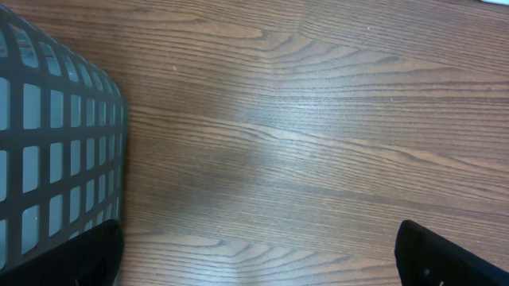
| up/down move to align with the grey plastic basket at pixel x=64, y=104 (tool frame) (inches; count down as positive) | -0.7 |
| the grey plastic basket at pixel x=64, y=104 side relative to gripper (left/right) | left |
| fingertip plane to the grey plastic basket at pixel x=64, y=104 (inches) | 4.0 |
